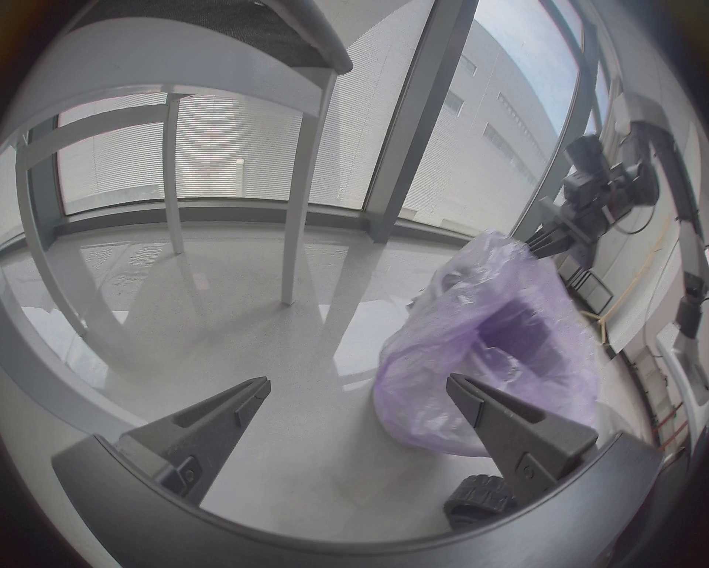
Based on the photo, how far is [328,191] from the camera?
27.19 inches

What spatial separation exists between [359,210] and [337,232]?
5.90 inches

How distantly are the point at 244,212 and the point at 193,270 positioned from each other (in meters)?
0.284

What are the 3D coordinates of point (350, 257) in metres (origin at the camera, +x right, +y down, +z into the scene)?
(-0.009, -0.086, 0.601)

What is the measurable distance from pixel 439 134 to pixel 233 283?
3.013ft

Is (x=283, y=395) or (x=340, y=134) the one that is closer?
(x=283, y=395)

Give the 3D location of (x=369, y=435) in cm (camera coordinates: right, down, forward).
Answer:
(2.5, 23.8, 25.4)

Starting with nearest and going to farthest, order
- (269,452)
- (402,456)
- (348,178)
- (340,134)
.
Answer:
(269,452), (402,456), (340,134), (348,178)

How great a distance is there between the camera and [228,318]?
1.090 ft

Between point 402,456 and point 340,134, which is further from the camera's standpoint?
point 340,134

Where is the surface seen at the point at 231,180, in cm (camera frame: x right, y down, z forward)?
(-42.9, -36.6, 55.2)

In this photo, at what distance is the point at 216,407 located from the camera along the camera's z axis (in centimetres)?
5.6

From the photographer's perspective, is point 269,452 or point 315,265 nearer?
point 269,452

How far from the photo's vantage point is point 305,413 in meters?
0.256

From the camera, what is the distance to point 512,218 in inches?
44.99

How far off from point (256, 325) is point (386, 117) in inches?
30.12

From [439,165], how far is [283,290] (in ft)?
2.726

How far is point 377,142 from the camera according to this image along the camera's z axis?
0.600m

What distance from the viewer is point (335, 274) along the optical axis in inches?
20.44

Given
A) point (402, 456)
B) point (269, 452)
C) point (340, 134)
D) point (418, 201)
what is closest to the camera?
point (269, 452)

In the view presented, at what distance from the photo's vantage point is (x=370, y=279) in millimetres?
547

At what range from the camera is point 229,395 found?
0.223 feet

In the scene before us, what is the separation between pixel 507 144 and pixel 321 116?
3.839ft
